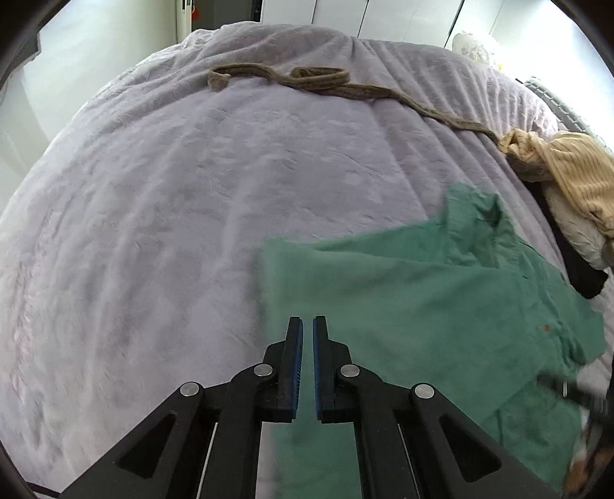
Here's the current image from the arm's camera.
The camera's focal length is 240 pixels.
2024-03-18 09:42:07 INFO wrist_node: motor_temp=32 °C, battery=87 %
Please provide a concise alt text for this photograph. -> A robotic gripper is positioned over a garment laid out on a bed.
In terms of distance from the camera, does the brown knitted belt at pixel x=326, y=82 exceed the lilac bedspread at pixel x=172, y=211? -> yes
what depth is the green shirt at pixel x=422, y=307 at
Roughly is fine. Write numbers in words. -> nineteen centimetres
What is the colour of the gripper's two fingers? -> The gripper's two fingers are black.
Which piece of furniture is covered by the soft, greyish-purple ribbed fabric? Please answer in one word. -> Bed
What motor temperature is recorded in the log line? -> 32 °C
